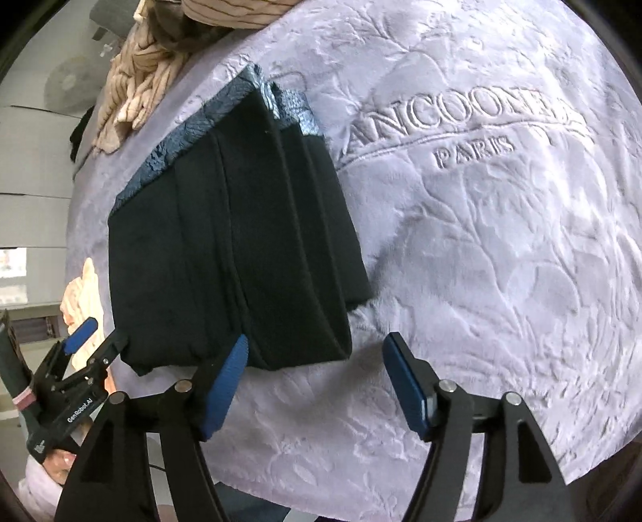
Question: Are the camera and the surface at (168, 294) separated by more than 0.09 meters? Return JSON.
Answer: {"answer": true}

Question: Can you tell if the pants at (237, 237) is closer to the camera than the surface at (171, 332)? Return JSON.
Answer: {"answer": true}

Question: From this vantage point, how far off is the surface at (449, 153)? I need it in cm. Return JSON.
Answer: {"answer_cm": 12.7}

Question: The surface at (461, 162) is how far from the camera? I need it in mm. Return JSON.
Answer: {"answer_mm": 124}

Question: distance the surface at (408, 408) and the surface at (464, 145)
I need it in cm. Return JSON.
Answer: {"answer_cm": 15.2}

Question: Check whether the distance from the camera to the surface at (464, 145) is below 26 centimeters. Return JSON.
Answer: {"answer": true}

